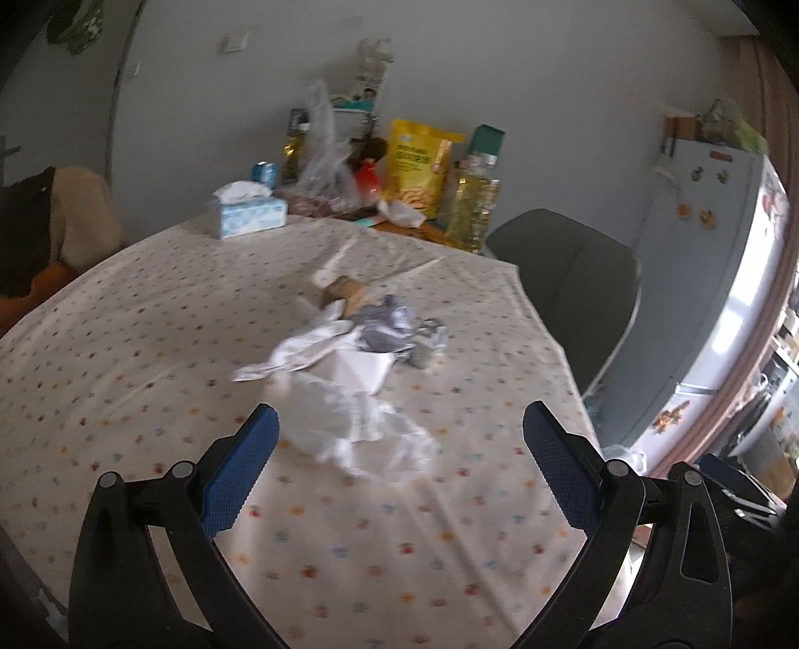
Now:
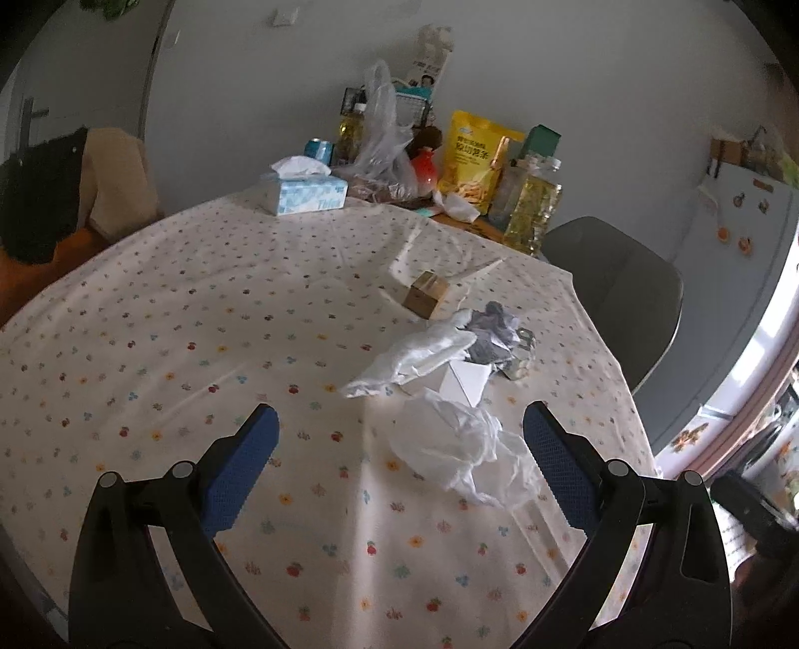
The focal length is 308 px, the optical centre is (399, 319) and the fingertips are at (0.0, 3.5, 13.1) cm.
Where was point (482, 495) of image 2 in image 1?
[356, 471]
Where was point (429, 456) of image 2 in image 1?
[313, 435]
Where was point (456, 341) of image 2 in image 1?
[335, 331]
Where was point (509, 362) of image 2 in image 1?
[411, 350]
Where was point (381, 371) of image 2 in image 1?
[264, 358]
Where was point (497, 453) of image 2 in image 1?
[380, 433]
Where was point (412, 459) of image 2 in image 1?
[297, 437]
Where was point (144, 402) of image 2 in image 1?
[98, 398]
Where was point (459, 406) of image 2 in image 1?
[331, 387]
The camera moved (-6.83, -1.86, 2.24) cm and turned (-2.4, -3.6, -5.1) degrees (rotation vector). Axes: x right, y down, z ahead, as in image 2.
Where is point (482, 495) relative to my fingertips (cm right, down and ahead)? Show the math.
Match in image 1: (356, 471)
Lens distortion: too large to triangulate
Depth: about 15.3 cm
Right of the camera: about 4.8 cm
Down from the camera: about 10.3 cm
From the fingertips = (right, down, depth) - fingertips = (4.8, 10.3, 15.3) - (0.0, 3.5, 13.1) = (4.8, 6.8, 2.2) cm
Would the fingertips close on that exact spot? no
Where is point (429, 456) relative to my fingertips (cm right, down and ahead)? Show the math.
Match in image 1: (313, 435)
Lens distortion: too large to triangulate
Depth: about 15.7 cm
Right of the camera: about 1.7 cm
Down from the camera: about 7.5 cm
From the fingertips = (right, down, depth) - fingertips = (1.7, 7.5, 15.7) - (0.0, 3.5, 13.1) = (1.7, 4.0, 2.6) cm
Would the fingertips close on that exact spot? no
